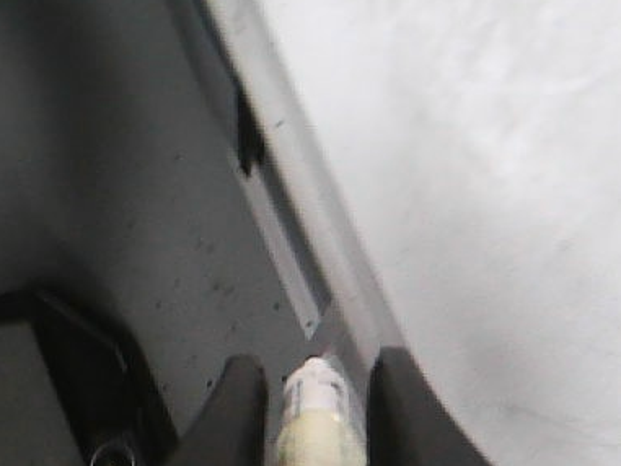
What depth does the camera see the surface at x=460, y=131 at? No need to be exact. approx. 0.26 m
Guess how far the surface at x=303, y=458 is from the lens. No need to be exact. approx. 0.10 m
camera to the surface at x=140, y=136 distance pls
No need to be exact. approx. 1.22 m
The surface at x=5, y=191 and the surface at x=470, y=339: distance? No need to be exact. approx. 1.08 m
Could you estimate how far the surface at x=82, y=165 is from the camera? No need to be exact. approx. 1.22 m
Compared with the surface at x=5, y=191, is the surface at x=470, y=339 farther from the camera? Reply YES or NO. NO
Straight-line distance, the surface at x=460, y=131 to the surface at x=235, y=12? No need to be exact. approx. 0.11 m
